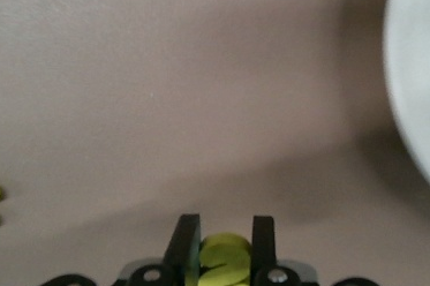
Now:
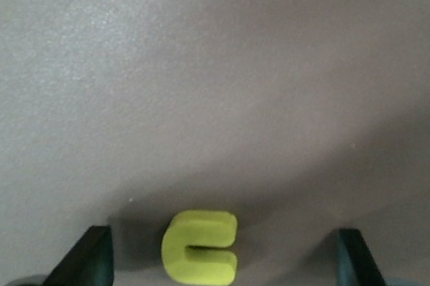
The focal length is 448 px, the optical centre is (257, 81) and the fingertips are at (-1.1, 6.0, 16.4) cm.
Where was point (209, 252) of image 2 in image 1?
out of view
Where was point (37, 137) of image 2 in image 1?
out of view
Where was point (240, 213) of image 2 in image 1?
[4, 188]
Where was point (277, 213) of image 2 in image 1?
[31, 192]
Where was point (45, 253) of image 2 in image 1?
out of view
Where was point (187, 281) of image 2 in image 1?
out of view
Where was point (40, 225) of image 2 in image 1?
out of view
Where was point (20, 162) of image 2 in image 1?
out of view
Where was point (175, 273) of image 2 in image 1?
out of view
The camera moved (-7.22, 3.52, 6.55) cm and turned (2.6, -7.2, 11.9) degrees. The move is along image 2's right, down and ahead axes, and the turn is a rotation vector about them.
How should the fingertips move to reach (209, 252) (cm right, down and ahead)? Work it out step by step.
Same point in image 1: out of view, so can't triangulate
Depth ≈ 14.8 cm
Right of the camera = (x - centre x) × depth / focal length = (209 - 257) × 14.8 / 448 = -1.6 cm
Down from the camera = (y - centre y) × depth / focal length = (252 - 81) × 14.8 / 448 = 5.6 cm
Offset = (right, down, depth) - fingertips = (-1.6, 5.6, 14.8) - (-1.1, 6.0, 16.4) = (-0.5, -0.4, -1.6) cm
Between the fingers? yes
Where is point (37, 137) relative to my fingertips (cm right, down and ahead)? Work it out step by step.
Same point in image 1: out of view, so can't triangulate
Depth ≈ 15.0 cm
Right of the camera = (x - centre x) × depth / focal length = (37 - 257) × 15.0 / 448 = -7.4 cm
Down from the camera = (y - centre y) × depth / focal length = (137 - 81) × 15.0 / 448 = 1.9 cm
Offset = (right, down, depth) - fingertips = (-7.4, 1.9, 15.0) - (-1.1, 6.0, 16.4) = (-6.3, -4.1, -1.4) cm
Between the fingers? no
